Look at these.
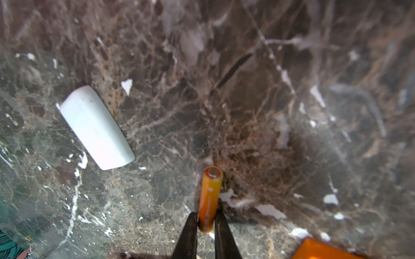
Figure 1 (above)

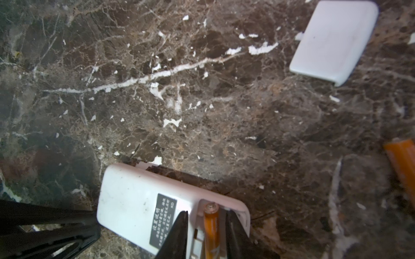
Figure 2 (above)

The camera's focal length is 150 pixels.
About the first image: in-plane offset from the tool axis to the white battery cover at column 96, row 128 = 2.5 inches to the left; 2.0 inches up.
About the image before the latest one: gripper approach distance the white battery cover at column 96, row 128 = 0.7 inches.
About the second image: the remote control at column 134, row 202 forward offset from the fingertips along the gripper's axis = 0.9 inches.
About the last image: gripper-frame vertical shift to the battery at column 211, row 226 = 0.1 inches down.
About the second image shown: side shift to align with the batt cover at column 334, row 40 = 3.3 inches to the right.
